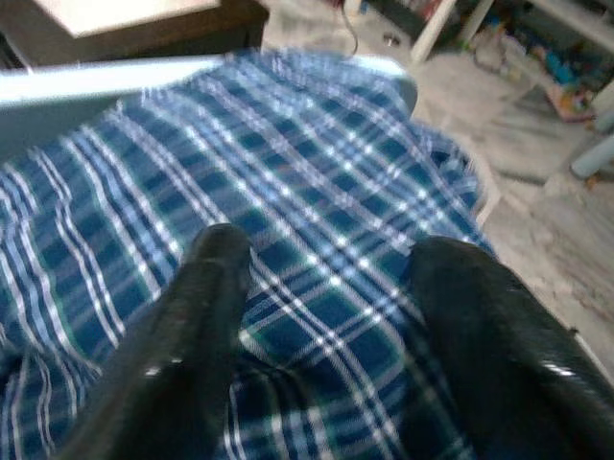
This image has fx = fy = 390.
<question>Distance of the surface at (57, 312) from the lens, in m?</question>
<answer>0.116 m</answer>
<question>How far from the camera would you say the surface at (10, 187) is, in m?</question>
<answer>0.163 m</answer>
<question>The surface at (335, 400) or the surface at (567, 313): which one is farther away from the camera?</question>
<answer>the surface at (567, 313)</answer>
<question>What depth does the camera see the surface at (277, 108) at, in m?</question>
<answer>0.165 m</answer>
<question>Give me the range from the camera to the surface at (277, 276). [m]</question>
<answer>0.111 m</answer>
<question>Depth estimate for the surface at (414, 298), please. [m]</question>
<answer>0.102 m</answer>
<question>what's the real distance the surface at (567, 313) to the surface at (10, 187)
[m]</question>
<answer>1.163 m</answer>
